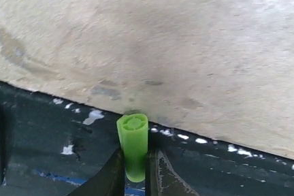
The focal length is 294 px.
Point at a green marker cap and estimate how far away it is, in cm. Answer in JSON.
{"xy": [133, 141], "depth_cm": 12.8}
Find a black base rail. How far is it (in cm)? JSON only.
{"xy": [272, 169], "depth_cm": 15.6}
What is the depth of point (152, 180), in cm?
10.0
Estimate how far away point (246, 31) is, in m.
0.098
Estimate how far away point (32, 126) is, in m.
0.139
